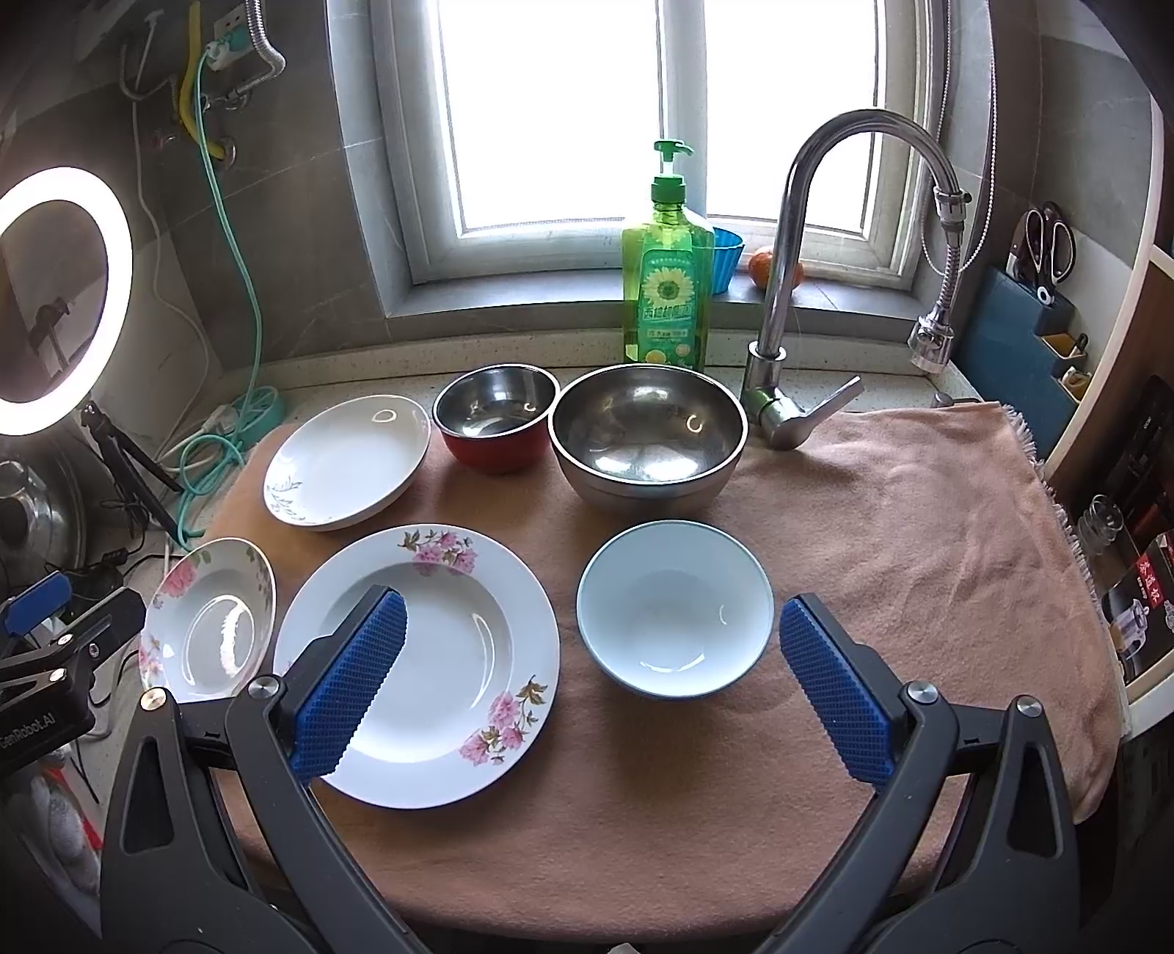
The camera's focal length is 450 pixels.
Please report the distance between the lens and the small light-blue bowl seen at [674, 607]. A rough figure will do.
Answer: roughly 11 inches
Estimate the big shiny steel bowl seen at [648, 444]'s real width, not how big it looks in the image. A rough figure will do.
Answer: roughly 6 inches
Give me the depth of the big shiny steel bowl seen at [648, 444]. A rough figure will do.
Answer: roughly 14 inches
Say the depth of the pink cloth. A rough figure will do.
Answer: roughly 12 inches
How far back from the lens is the big flowered plate? A rough figure will do.
Answer: roughly 10 inches
